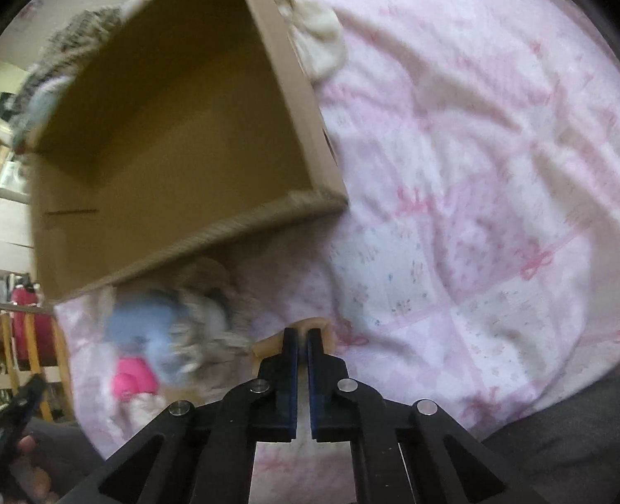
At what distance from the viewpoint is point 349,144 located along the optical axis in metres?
0.15

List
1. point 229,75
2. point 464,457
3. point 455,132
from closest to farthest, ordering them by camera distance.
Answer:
point 464,457 < point 455,132 < point 229,75

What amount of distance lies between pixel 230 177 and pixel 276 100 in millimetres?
65

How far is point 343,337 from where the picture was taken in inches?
5.12

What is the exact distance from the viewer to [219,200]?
174 millimetres

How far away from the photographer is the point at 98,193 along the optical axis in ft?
0.69

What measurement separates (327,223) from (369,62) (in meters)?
0.16

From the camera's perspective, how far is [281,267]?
15.0cm

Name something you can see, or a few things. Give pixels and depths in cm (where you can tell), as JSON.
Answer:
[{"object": "cardboard box", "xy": [172, 242]}, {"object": "fluffy pale blue cloth", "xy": [147, 333], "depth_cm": 11.5}]

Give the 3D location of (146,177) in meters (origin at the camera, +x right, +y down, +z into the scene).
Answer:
(-0.145, -0.070, 0.188)

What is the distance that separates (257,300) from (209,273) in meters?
0.04

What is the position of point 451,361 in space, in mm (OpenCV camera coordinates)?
(73, 54, 107)

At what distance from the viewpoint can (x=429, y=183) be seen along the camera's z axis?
132 mm

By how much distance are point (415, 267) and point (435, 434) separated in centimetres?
8.7

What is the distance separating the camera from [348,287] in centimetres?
13.4

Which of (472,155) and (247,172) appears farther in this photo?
(247,172)

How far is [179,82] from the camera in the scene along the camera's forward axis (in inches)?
6.94

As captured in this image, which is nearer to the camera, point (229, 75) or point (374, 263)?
point (374, 263)
